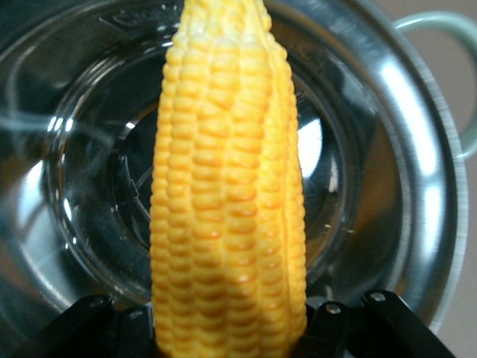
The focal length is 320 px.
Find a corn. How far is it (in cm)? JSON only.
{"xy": [227, 238], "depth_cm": 9.3}
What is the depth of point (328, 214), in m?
0.193
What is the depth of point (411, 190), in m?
0.145
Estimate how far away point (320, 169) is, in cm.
19.3
